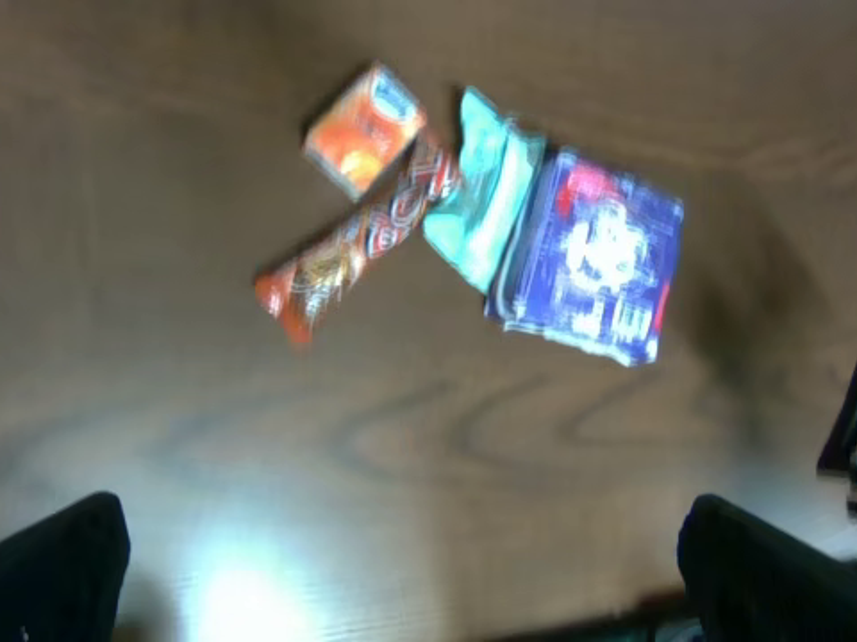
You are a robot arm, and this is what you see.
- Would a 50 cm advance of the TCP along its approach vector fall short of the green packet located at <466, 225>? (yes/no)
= no
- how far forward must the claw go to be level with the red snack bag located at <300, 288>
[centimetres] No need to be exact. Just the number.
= 29
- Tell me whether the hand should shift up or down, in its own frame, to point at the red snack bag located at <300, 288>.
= down
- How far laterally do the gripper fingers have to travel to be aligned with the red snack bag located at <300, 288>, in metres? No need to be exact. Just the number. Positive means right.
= -0.07
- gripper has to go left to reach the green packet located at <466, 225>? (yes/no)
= no
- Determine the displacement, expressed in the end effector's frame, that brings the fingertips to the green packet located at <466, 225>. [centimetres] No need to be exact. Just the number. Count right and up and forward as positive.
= 4, -5, 33
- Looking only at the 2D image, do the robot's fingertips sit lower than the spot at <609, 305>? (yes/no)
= yes
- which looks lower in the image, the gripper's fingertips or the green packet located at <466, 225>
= the gripper's fingertips
